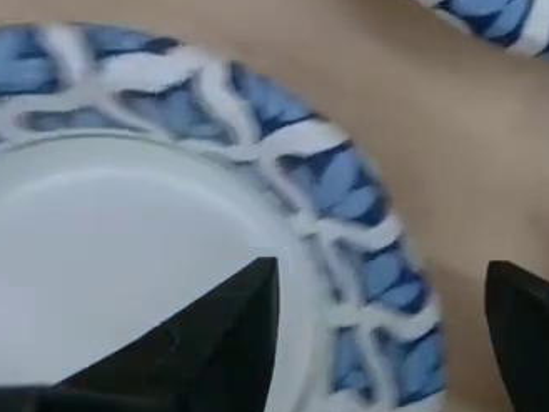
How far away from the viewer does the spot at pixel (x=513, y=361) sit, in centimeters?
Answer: 8.9 cm
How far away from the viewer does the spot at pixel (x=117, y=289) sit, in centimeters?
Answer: 17.5 cm
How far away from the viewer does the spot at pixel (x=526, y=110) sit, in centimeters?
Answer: 18.7 cm
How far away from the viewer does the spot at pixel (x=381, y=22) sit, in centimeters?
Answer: 17.9 cm
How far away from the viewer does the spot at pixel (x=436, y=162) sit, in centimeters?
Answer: 18.9 cm
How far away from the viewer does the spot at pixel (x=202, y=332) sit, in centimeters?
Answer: 7.6 cm
